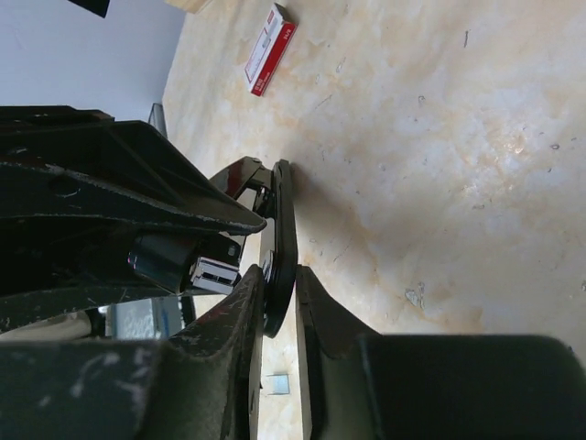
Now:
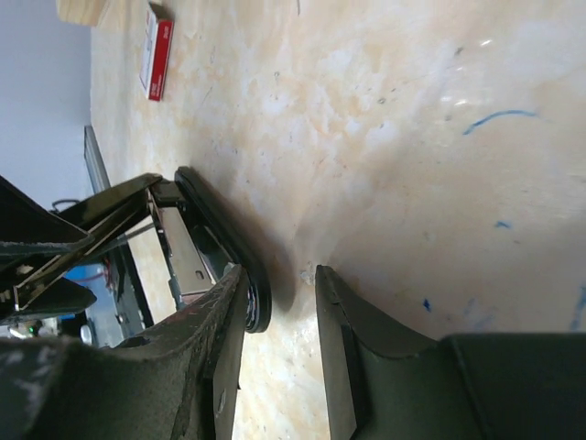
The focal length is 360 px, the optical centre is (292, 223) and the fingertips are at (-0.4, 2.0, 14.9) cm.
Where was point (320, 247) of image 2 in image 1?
[438, 271]
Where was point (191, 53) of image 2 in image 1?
[313, 59]
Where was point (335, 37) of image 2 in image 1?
[508, 76]
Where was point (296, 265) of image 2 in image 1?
[402, 283]
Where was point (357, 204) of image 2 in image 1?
[499, 239]
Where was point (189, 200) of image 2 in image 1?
[273, 190]
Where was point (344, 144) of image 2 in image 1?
[495, 178]
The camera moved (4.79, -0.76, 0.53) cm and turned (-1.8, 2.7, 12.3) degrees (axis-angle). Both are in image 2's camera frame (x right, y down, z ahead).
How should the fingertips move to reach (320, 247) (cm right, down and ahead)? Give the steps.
In image 1: (438, 271)
Lens distortion: small
Corrected for the turn = (438, 271) rotated by (1.8, -2.7, -12.3) degrees = (424, 229)
Shift in x = 424 - 320 = 104 px
Pixels from centre = 424 - 292 = 132 px
Depth = (focal length * move right - pixels from centre * move ahead) / shift = (360 * 4.79 - 132 * 0.53) / 104 = (1724.4 - 69.96) / 104 = 1654.44 / 104 = 15.9 cm
Right of the camera = (x - centre x) * depth / focal length = (320 - 292) * 15.9 / 360 = 1.2 cm
Down from the camera = (y - centre y) * depth / focal length = (247 - 223) * 15.9 / 360 = 1.1 cm
From the fingertips = (right, down, depth) - fingertips = (1.2, 1.1, 15.9) - (-0.4, 2.0, 14.9) = (1.6, -0.9, 1.0) cm
Between the fingers? maybe
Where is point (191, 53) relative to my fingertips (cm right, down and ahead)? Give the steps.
In image 1: (313, 59)
Lens distortion: small
Corrected for the turn = (313, 59) rotated by (1.8, -2.7, -12.3) degrees = (259, 46)
Shift in x = 259 - 191 = 68 px
Pixels from centre = 259 - 292 = -33 px
Depth = (focal length * move right - pixels from centre * move ahead) / shift = (360 * 4.79 - (-33) * 0.53) / 68 = (1724.4 - (-17.49)) / 68 = 1741.89 / 68 = 25.6 cm
Right of the camera ~ -7.3 cm
Down from the camera ~ -12.2 cm
From the fingertips = (right, down, depth) - fingertips = (-7.3, -12.2, 25.6) - (-0.4, 2.0, 14.9) = (-6.9, -14.2, 10.7) cm
Between the fingers? no
